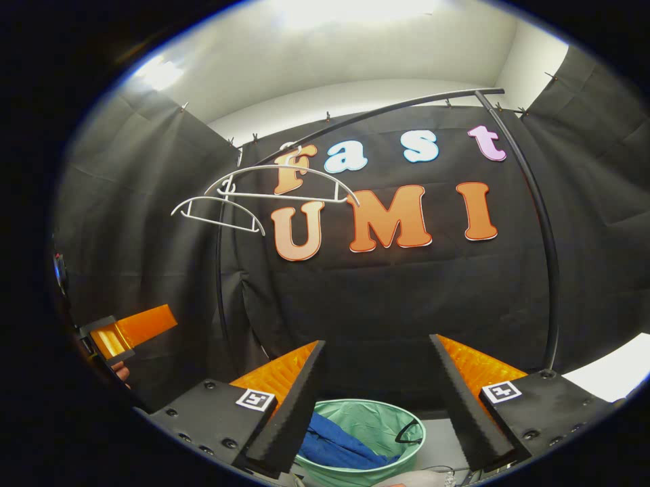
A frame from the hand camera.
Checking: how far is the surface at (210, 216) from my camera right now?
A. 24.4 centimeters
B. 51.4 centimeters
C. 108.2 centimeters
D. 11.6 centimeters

C

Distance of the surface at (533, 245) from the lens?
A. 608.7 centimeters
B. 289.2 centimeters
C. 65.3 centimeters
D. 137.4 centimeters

C

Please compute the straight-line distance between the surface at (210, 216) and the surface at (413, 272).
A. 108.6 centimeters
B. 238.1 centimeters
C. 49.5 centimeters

A

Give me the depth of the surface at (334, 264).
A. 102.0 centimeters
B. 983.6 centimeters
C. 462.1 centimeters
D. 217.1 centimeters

A

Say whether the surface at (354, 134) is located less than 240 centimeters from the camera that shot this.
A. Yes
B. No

A

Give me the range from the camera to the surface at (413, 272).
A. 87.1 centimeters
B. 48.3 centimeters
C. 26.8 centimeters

A

